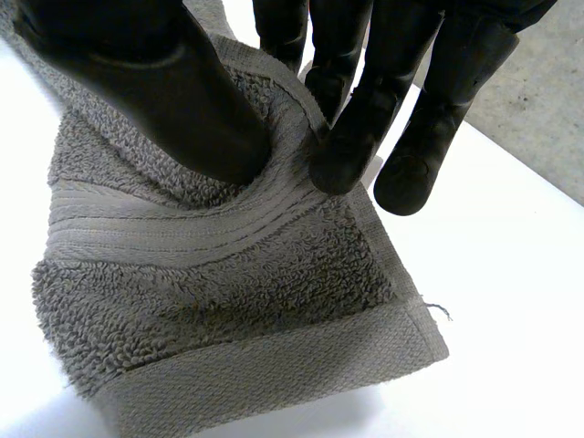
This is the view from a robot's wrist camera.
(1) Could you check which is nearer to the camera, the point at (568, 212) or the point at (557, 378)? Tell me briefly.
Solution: Looks like the point at (557, 378).
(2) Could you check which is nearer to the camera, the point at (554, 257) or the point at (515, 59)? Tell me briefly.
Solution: Looks like the point at (554, 257).
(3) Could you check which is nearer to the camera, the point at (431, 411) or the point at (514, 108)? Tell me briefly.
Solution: Looks like the point at (431, 411).
